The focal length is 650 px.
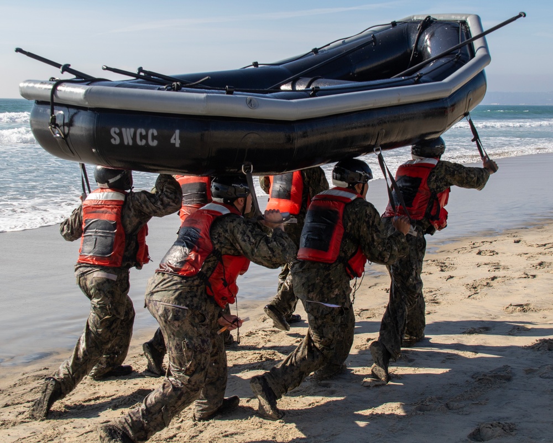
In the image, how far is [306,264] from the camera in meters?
4.55

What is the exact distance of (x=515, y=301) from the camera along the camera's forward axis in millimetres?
6516

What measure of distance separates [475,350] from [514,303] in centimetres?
132

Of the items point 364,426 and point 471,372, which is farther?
point 471,372

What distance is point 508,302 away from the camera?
21.3 feet

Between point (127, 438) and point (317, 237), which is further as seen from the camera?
point (317, 237)

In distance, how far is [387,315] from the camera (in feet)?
16.7

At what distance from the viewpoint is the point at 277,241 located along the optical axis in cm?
386

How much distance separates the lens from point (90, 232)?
15.3 ft

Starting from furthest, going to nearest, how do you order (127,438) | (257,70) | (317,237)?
(257,70) > (317,237) > (127,438)

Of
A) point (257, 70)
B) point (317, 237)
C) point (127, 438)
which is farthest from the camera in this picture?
point (257, 70)

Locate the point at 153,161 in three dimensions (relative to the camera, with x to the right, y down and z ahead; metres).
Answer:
(-0.74, -0.36, 3.94)

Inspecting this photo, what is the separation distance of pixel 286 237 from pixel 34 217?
708 centimetres

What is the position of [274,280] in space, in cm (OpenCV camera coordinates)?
(-2, 67, 745)

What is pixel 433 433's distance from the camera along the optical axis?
12.7ft

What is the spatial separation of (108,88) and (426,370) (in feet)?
10.1

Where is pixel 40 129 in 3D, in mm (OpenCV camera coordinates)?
(-1517, -591, 4195)

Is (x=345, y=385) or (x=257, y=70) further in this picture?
(x=257, y=70)

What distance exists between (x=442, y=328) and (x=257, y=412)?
2342 mm

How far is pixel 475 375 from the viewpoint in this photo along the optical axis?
187 inches

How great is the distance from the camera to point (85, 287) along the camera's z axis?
4617 mm

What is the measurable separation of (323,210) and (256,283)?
2939 millimetres

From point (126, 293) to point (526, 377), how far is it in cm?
293
